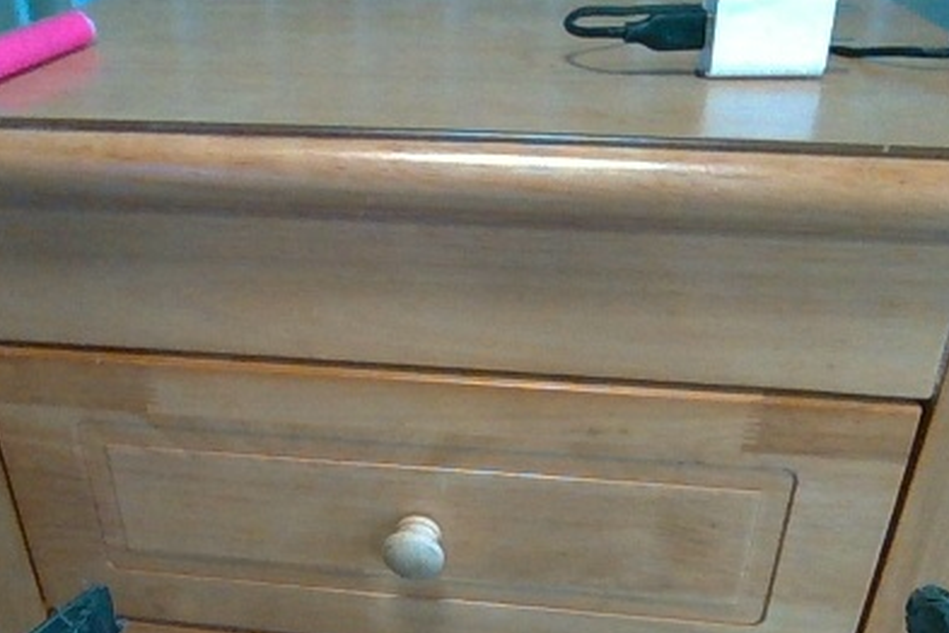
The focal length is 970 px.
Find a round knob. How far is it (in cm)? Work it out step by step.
Location: (411, 552)
Edges: (412, 515), (412, 578)
Size in pixels = 578 - 515 = 63 px
True size: about 2.6 cm
Depth = focal length * true size / size in pixels = 970 * 2.6 / 63 = 40.0 cm
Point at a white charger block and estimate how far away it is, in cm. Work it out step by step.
Location: (771, 22)
Edges: (711, 22), (831, 22)
Size in pixels = 831 - 711 = 120 px
True size: about 4.5 cm
Depth = focal length * true size / size in pixels = 970 * 4.5 / 120 = 36.4 cm
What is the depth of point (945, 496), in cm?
35.2
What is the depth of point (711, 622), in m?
0.40
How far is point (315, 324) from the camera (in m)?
0.35
